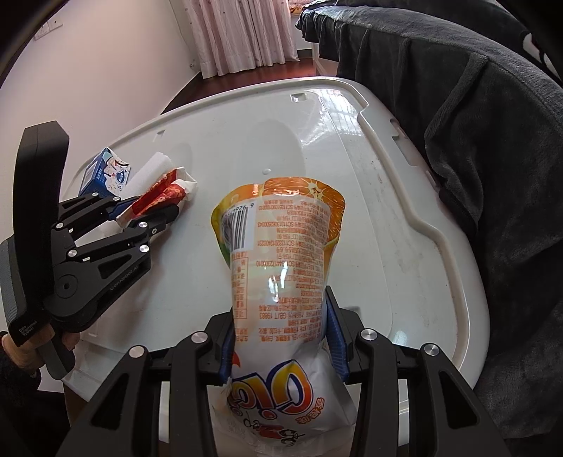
<question>Could you check if the orange bag near (278, 253) is closer to the camera than 20 cm? Format: JSON</question>
<answer>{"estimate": true}</answer>
<question>Please tell me the depth of pixel (372, 157) as seen from the camera. (in cm) Format: JSON</question>
<answer>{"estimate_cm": 18.0}</answer>
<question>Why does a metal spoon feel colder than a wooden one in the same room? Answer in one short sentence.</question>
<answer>Metal conducts heat away from your hand faster than wood does.</answer>
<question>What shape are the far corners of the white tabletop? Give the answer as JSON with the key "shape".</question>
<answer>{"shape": "rounded"}</answer>
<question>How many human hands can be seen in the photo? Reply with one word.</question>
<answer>One</answer>
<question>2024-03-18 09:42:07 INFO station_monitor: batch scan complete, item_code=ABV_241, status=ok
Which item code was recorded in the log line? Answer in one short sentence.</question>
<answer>The recorded item code was ABV_241.</answer>
<question>Verify: pixel (212, 97) has smaller depth from the camera than pixel (263, 78). Format: JSON</question>
<answer>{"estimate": true}</answer>
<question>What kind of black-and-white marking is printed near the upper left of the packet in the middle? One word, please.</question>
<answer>Barcode</answer>
